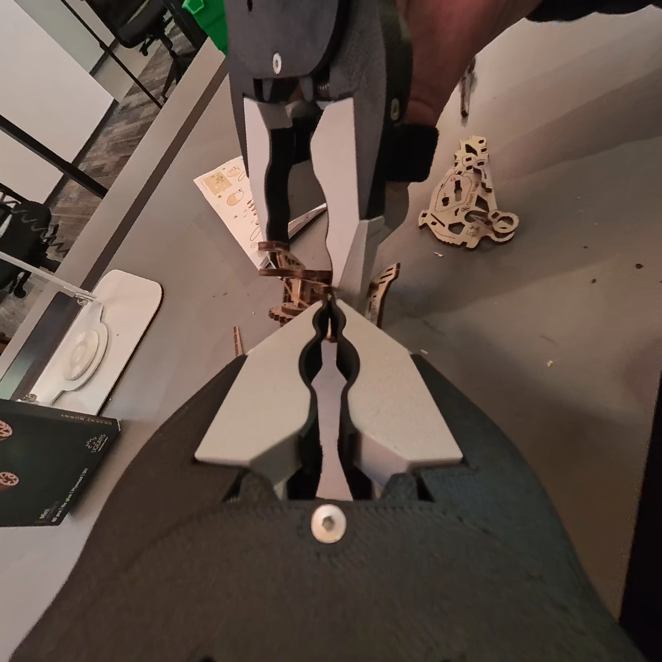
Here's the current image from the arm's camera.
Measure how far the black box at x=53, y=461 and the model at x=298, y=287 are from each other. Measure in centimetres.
26.1
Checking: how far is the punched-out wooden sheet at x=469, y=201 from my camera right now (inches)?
7.4
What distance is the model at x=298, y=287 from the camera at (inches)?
6.0
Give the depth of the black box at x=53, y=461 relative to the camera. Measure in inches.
9.0
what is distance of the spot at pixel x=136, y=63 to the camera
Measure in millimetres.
3936
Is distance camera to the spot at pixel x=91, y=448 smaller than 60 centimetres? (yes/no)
yes
